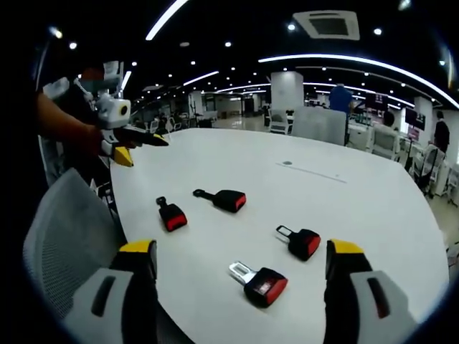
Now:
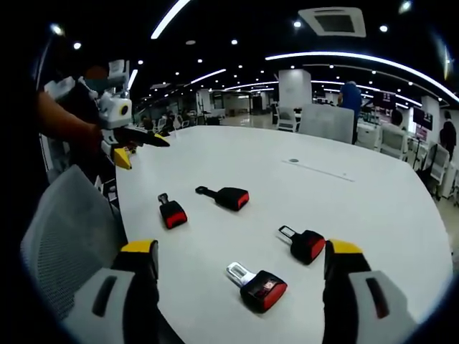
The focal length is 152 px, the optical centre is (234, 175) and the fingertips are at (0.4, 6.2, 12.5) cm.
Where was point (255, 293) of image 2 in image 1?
[259, 289]
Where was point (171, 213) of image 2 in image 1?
[170, 216]
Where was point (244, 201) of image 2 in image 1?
[242, 203]
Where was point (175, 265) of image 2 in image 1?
[177, 266]
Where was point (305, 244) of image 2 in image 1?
[301, 242]
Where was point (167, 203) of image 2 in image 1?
[166, 206]
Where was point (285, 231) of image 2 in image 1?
[282, 231]
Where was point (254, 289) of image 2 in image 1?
[257, 285]
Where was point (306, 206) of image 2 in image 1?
[301, 207]
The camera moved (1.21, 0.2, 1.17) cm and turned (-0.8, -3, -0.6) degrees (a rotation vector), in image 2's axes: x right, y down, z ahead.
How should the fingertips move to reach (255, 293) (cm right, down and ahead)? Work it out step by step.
Same point in image 1: (259, 289)
Lens distortion: significant, but it mostly cancels in the depth
Without the rotation = (259, 289) rotated by (0.8, 3, 0.6) degrees = (266, 287)
Parallax in x = 266 - 255 = 11 px
Pixels from centre = 266 - 234 = 32 px
Depth = (focal length · move right - pixels from centre · move ahead) / parallax = (152 · 1.21 - 32 · 1.17) / 11 = (183.92 - 37.44) / 11 = 146.48 / 11 = 13.3 cm
Right of the camera ≈ 2.4 cm
Down from the camera ≈ 13.5 cm
From the fingertips = (right, down, depth) - fingertips = (2.4, 13.5, 13.3) - (0.4, 6.2, 12.5) = (2.0, 7.3, 0.8) cm
Is that point where the fingertips would close? no
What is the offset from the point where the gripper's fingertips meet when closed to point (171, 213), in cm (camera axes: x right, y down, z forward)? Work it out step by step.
Same point in image 1: (170, 216)
Lens distortion: small
Without the rotation = (170, 216) rotated by (0.8, 3, 0.6) degrees = (179, 212)
Parallax in x = 179 - 171 = 8 px, too small to triangulate
Estimated depth ≈ 28.9 cm
Right of the camera ≈ -13.2 cm
Down from the camera ≈ 7.8 cm
From the fingertips = (right, down, depth) - fingertips = (-13.2, 7.8, 28.9) - (0.4, 6.2, 12.5) = (-13.6, 1.6, 16.4) cm
Is that point where the fingertips would close? no
